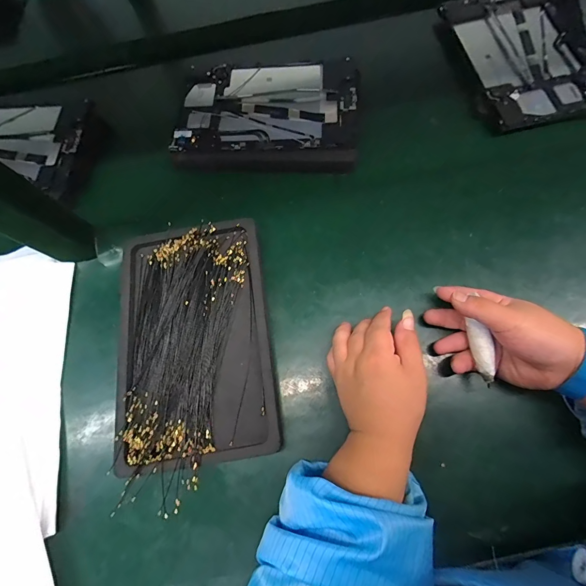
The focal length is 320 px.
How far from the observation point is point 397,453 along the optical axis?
25.3 cm

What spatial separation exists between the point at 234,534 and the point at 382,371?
0.20 metres

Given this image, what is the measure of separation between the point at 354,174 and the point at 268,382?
0.27m

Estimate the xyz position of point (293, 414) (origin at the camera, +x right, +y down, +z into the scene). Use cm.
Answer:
(0.1, 12.0, 32.8)

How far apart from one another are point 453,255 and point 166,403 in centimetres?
33.9

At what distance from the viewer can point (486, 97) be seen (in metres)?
0.40

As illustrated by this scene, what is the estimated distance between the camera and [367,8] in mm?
457

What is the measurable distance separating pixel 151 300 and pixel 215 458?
6.91 inches

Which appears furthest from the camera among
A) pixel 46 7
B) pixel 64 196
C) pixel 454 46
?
pixel 46 7

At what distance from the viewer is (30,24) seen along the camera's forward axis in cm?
92.1

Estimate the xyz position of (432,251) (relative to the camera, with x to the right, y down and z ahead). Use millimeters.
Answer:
(157, -47, 357)

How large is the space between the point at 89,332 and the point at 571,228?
0.55 metres

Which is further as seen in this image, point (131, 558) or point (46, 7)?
point (46, 7)

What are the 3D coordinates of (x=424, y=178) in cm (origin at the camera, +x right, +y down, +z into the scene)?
(16.2, -14.1, 38.5)

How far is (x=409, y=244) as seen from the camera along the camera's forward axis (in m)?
0.36

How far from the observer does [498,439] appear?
299mm

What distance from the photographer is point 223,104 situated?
0.43m

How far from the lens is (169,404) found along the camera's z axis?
324 millimetres

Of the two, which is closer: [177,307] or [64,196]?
[177,307]

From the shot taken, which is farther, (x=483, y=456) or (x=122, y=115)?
(x=122, y=115)

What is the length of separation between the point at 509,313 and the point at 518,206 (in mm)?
167

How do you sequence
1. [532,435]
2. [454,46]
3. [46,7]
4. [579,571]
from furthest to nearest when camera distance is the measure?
[46,7], [454,46], [532,435], [579,571]

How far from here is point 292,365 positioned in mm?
341
